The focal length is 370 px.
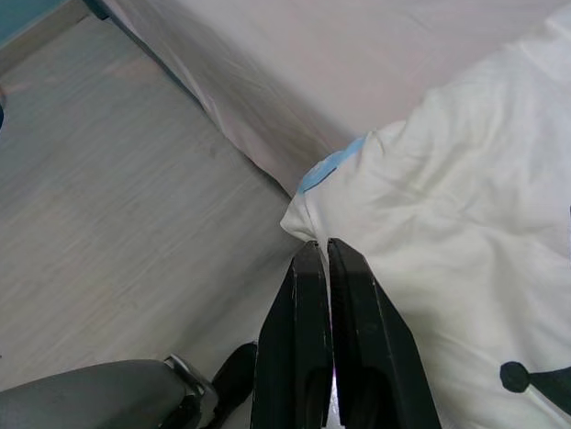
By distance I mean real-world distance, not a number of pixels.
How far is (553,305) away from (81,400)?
1.025 feet

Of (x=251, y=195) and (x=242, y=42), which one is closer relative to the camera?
(x=242, y=42)

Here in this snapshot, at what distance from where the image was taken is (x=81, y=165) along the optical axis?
39.83 inches

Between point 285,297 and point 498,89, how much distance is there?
229 millimetres

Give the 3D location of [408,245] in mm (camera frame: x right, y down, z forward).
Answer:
(74, 19, 222)

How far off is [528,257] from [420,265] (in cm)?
5.7

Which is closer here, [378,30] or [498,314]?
[498,314]

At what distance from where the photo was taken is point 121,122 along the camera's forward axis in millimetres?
1033

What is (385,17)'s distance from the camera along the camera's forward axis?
37.4 cm

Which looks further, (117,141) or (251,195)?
(117,141)

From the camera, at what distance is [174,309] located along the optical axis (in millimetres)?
797

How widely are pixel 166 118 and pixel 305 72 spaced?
705 millimetres

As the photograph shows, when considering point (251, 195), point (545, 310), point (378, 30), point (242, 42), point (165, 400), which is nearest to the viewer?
point (545, 310)

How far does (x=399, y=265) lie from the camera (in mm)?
225

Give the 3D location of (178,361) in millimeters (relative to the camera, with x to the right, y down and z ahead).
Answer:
(-104, 143, 365)

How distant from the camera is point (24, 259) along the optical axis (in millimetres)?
948

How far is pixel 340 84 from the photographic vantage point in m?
0.361

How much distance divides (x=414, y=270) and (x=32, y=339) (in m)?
0.962

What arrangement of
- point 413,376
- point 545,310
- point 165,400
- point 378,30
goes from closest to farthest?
point 413,376 < point 545,310 < point 165,400 < point 378,30

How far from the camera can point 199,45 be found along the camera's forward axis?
55.3cm

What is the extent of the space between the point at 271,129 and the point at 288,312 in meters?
0.468

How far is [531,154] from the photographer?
215mm

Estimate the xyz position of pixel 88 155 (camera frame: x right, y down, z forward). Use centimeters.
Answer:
(-54.1, -16.2, 101.8)
